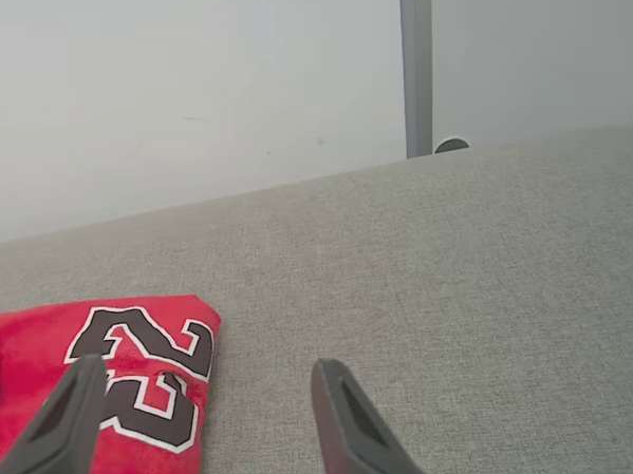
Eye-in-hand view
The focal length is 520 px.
Now determine: the point at x=220, y=419 or the point at x=383, y=466, which is farther from the camera?
The point at x=220, y=419.
How far is it from the point at x=472, y=203 over to the point at x=631, y=173?
11.1 cm.
the point at x=313, y=300 further than 20 cm from cam
Write 1 for yes and 0 for no.
1
Tell which is farther away: the point at x=577, y=261 or the point at x=472, y=203.
The point at x=472, y=203.
what is distance of the point at x=631, y=173 to the camera
41.3 cm.
What's the depth to the point at x=100, y=327?
26.1 cm.
Distance of the point at x=100, y=327 relative to the point at x=383, y=466?
22.1 cm.
